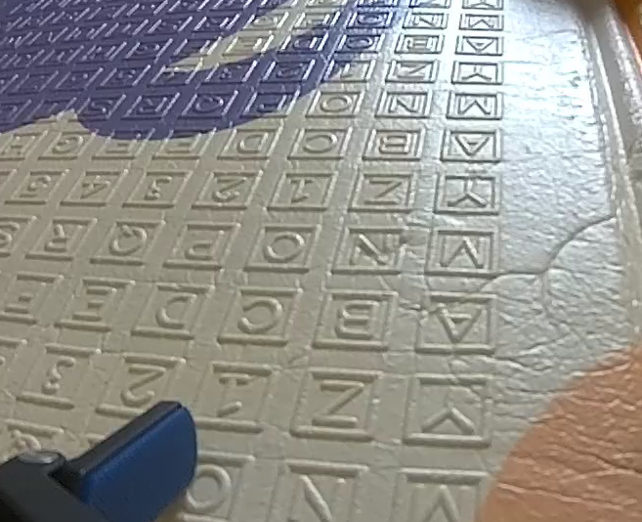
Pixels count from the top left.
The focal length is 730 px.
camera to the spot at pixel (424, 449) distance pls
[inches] That's 5.8 in.
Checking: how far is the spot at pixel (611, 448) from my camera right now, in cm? Around 13.9 cm.
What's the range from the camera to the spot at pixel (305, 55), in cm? The camera is 29.2 cm from the spot at pixel (305, 55).
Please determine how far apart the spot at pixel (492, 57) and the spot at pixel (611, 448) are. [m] 0.183 m or so.
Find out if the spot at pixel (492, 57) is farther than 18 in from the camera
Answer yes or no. no
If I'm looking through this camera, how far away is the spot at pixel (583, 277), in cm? The depth is 17.8 cm.
